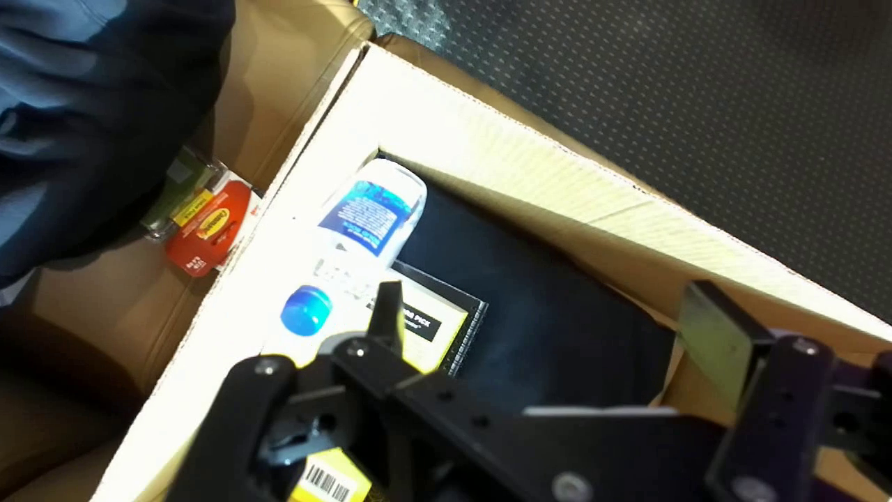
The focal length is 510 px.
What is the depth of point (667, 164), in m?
1.179
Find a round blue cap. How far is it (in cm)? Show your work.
Location: (308, 305)
Endpoints: (293, 332), (319, 289)
Size in the image = sqrt((319 - 293)^2 + (332 - 289)^2) = 50 px
Physical size ≈ 3.3 cm
Depth = focal length * physical size / size in the image = 510 * 3.3 / 50 = 33.7 cm
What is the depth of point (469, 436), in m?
0.083
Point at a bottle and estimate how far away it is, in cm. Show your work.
Location: (373, 211)
Endpoints: (314, 230), (383, 271)
Size in the image = sqrt((383 - 314)^2 + (271 - 230)^2) = 80 px
Physical size ≈ 5.7 cm
Depth = focal length * physical size / size in the image = 510 * 5.7 / 80 = 36.3 cm
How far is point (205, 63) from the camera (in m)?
0.435
